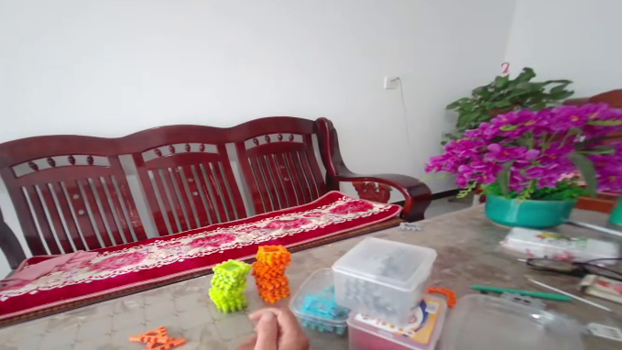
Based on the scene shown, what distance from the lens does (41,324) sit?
41.8 centimetres

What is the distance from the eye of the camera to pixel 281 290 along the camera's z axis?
0.52m

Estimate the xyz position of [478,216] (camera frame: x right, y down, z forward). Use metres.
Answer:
(0.501, 0.173, 0.972)

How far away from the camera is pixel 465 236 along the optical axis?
0.82 meters

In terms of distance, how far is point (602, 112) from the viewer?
644mm

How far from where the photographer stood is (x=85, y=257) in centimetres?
99.0

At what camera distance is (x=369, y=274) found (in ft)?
1.15

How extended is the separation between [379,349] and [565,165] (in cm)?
61.1

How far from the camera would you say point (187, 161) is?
1338 millimetres

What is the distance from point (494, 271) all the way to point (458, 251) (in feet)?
0.32

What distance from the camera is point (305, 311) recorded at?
0.42 meters

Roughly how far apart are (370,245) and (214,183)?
111.8cm

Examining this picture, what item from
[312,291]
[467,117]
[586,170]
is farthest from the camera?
[467,117]

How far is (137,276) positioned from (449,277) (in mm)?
858

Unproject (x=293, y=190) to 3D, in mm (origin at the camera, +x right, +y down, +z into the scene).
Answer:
(-100, 113, 1576)

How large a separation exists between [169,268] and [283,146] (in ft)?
3.35

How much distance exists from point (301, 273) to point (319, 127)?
122.1 centimetres

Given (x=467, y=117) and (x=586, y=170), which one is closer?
(x=586, y=170)

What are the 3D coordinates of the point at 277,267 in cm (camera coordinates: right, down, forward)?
(-6.2, 22.7, 50.9)

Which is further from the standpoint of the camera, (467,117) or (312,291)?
(467,117)

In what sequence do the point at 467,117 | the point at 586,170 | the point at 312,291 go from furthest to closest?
the point at 467,117, the point at 586,170, the point at 312,291

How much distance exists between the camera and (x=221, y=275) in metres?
0.47
